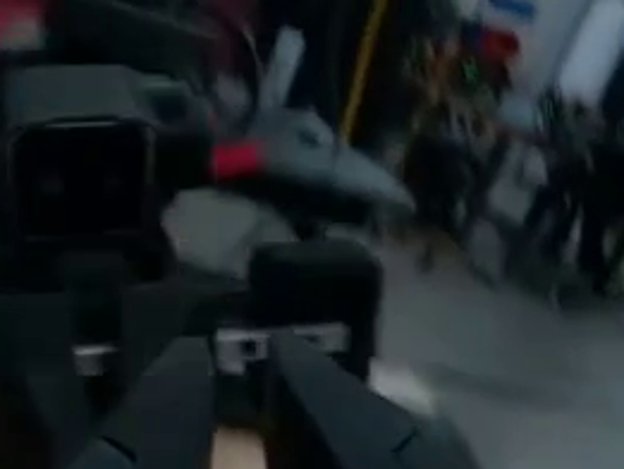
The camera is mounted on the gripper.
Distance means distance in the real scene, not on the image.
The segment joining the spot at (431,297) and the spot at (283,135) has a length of 298 centimeters.
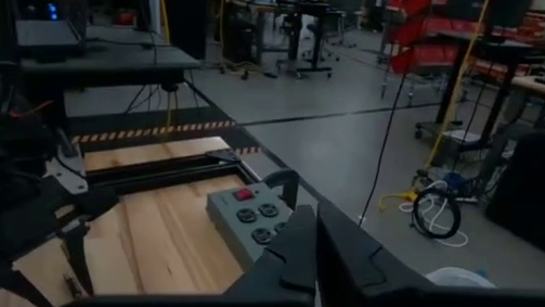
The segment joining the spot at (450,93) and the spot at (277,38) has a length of 274 centimeters.
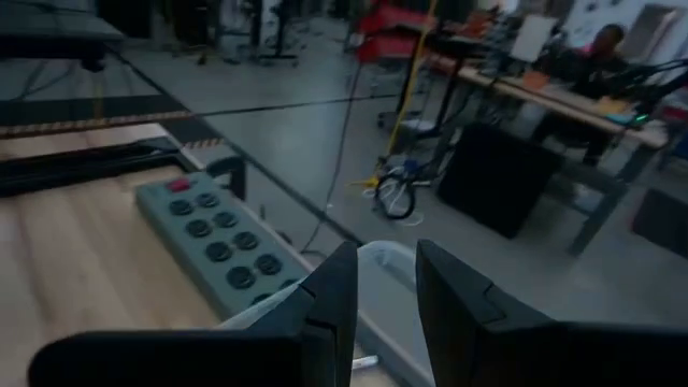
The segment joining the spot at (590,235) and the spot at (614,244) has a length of 41 centimeters.
